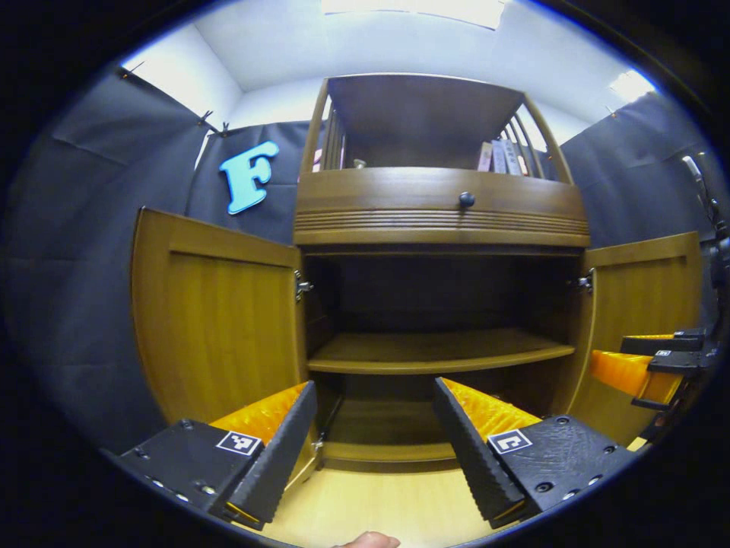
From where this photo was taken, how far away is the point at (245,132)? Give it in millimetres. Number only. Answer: 757
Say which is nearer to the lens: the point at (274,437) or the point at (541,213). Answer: point at (274,437)
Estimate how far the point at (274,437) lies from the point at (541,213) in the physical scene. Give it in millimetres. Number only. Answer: 390
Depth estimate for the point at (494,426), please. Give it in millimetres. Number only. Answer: 70
